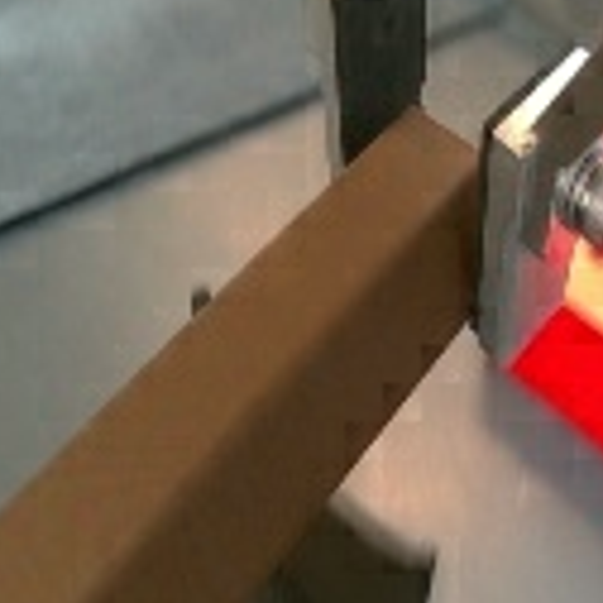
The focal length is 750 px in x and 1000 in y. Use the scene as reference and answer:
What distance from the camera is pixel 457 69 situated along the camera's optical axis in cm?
56.8

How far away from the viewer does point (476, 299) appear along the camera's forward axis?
0.146m

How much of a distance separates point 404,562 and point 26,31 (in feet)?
1.070

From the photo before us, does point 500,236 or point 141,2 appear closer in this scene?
point 500,236

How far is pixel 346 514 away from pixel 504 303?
126mm

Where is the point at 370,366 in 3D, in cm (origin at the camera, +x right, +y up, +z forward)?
(1.2, -0.9, 13.1)

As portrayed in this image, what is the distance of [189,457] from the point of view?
11.0 centimetres

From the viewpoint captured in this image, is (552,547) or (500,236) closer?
(500,236)

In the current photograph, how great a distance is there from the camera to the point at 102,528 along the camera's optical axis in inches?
4.16

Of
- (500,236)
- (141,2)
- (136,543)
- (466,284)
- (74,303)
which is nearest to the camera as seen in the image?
(136,543)

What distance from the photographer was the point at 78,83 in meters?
0.448

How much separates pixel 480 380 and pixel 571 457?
2.14 inches

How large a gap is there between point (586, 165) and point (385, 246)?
0.035 m

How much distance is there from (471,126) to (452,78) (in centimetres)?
5.1

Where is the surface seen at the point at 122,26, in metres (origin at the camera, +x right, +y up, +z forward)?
(-0.103, 0.120, 0.466)

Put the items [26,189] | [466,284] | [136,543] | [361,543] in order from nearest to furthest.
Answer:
[136,543]
[466,284]
[361,543]
[26,189]

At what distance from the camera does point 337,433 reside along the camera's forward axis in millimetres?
129

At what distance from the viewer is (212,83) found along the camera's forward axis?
488mm

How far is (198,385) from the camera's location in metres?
0.117

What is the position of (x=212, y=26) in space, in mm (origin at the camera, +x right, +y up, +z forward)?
(-54, 129, 495)

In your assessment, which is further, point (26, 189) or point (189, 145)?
point (189, 145)

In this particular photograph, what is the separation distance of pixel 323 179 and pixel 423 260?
34.1 centimetres

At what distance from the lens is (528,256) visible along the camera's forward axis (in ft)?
0.424
